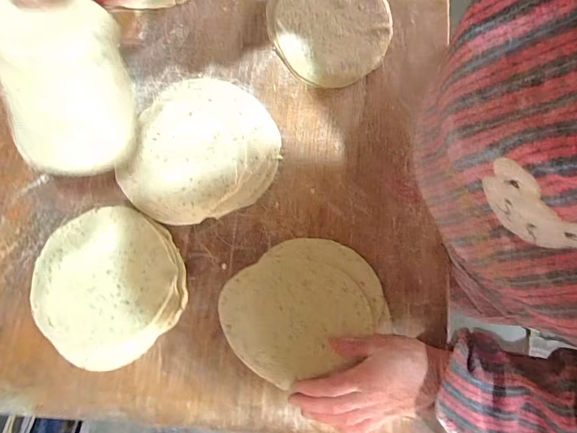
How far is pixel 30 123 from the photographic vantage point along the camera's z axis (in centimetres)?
28.3

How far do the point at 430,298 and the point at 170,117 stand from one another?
0.375 meters

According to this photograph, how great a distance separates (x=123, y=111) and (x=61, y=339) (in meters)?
0.268

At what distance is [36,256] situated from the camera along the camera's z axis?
0.407m

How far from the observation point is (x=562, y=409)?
271 mm

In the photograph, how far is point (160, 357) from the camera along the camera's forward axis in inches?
15.09

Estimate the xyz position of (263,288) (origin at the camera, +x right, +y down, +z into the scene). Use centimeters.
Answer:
(-2.8, 8.3, 39.5)

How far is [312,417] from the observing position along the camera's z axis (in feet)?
1.198

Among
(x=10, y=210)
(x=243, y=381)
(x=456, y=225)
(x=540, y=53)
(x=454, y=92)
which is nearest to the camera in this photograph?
(x=540, y=53)

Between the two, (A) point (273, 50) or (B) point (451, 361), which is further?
(A) point (273, 50)

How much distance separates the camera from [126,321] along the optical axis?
0.387 metres

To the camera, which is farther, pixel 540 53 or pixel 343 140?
pixel 343 140

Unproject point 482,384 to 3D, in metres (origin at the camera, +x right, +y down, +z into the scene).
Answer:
(0.168, 0.146, 0.299)

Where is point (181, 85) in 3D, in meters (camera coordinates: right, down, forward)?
(-0.139, -0.170, 0.446)

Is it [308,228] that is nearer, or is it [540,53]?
[540,53]

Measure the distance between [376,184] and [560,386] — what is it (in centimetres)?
25.5

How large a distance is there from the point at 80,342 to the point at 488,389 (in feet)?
1.381

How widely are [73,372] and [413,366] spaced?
1.212 ft

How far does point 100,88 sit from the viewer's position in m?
0.291

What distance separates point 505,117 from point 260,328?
0.308 meters

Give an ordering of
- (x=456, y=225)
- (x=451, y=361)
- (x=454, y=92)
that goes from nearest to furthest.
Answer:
1. (x=454, y=92)
2. (x=456, y=225)
3. (x=451, y=361)

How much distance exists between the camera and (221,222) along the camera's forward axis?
1.361ft

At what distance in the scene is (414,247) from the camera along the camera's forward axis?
1.341 feet
